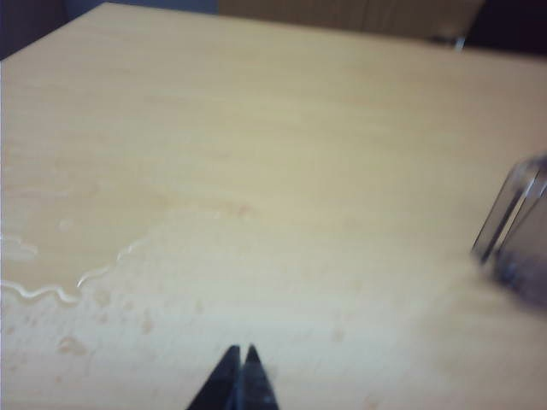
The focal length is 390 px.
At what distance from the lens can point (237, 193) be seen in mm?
359

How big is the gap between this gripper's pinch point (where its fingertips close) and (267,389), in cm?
1.7

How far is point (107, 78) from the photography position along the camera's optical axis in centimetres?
53.2

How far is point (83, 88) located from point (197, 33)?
0.32 m

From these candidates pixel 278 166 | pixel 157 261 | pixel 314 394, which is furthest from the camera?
pixel 278 166

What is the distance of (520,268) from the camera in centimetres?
28.9

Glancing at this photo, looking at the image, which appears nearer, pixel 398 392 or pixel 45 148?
pixel 398 392

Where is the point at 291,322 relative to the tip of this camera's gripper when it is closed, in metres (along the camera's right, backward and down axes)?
(0.017, -0.161, 0.039)

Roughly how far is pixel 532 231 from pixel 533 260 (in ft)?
0.07

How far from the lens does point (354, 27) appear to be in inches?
57.15

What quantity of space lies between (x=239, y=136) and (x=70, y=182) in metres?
0.18

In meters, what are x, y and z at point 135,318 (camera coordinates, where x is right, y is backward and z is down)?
(-0.092, -0.246, 0.071)

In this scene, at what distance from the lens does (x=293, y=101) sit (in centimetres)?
54.4

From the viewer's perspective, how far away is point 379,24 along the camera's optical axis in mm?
1441

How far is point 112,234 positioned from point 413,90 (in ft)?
1.70

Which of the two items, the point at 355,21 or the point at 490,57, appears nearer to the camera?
the point at 490,57

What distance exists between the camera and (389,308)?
27.5 centimetres

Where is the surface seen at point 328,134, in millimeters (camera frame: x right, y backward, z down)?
(58, -474, -88)

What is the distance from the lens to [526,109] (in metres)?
0.62

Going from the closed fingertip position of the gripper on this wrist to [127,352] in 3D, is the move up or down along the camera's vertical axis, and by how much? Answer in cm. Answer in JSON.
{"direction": "down", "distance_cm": 4.7}

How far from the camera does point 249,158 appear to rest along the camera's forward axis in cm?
41.0

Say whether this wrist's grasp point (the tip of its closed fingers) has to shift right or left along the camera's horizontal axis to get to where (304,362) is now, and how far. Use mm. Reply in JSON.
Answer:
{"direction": "right", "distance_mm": 24}

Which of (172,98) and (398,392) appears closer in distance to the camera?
(398,392)

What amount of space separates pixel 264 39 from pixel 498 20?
1020 mm

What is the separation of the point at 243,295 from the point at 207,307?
0.03 metres

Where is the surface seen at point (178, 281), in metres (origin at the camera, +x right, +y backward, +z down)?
(-0.072, -0.272, 0.053)

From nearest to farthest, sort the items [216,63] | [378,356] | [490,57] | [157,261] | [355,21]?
[378,356]
[157,261]
[216,63]
[490,57]
[355,21]
